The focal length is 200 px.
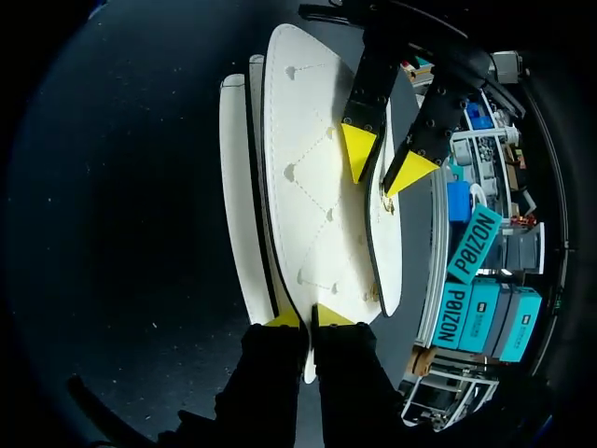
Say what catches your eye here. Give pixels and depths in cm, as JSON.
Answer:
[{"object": "bag", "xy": [312, 187], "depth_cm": 9.9}]

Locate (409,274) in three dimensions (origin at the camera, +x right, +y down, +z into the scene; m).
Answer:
(0.189, 0.080, 0.322)

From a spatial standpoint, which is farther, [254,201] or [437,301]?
[437,301]

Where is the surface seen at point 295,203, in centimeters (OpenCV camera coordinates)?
(-0.6, -1.3, 9.0)

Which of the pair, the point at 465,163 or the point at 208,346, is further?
the point at 465,163

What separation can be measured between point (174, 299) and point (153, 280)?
0.053 feet

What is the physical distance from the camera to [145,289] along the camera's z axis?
7.6 centimetres

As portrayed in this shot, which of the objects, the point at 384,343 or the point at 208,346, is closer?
the point at 208,346

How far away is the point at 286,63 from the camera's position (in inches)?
2.85

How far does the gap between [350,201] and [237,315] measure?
106 mm

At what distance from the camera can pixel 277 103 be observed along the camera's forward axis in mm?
73

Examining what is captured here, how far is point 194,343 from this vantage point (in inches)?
3.63

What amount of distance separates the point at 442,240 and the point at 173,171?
3.179ft

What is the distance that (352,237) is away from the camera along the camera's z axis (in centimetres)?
13.3

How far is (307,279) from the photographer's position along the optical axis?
9.8 centimetres

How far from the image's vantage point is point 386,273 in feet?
0.441

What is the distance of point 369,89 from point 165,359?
0.199 metres

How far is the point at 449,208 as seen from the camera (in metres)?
0.746
